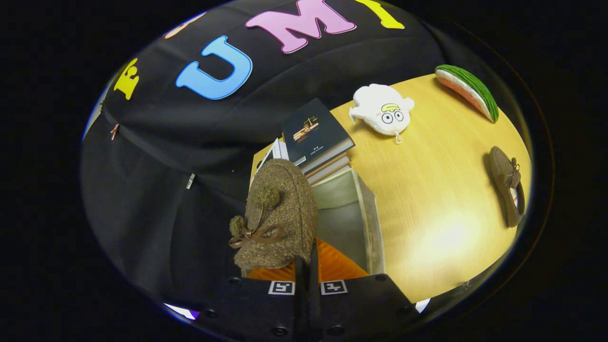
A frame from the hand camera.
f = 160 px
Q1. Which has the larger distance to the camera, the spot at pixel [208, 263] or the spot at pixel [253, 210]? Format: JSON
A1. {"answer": "spot at pixel [208, 263]"}

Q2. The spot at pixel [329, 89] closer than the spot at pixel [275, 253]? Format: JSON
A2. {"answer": false}

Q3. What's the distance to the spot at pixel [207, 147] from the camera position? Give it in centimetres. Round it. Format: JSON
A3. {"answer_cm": 77}

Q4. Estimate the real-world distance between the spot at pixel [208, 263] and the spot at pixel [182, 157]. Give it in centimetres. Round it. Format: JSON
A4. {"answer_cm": 77}

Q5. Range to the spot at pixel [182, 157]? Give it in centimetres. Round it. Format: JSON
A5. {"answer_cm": 74}

